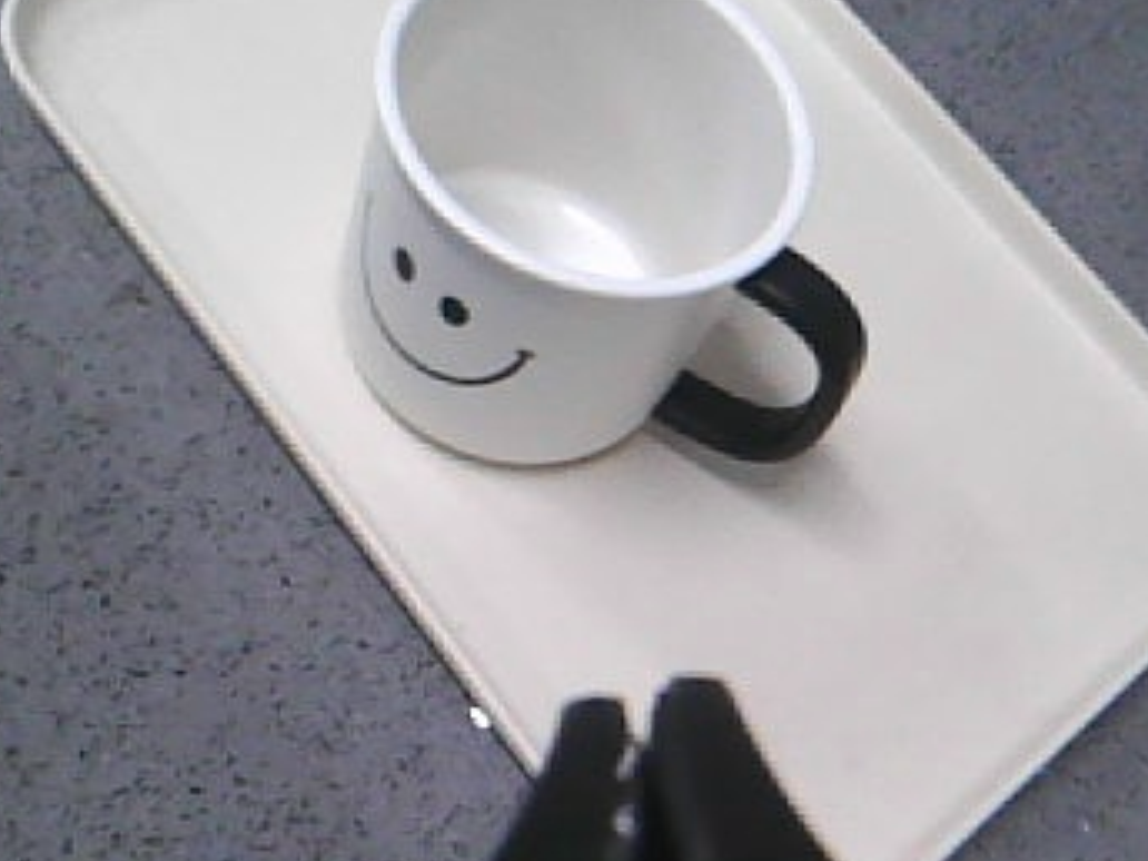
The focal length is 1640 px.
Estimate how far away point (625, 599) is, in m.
0.38
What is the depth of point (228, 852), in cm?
33.3
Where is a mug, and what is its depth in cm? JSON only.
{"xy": [589, 168], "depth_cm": 40.6}
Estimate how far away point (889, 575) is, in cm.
40.7
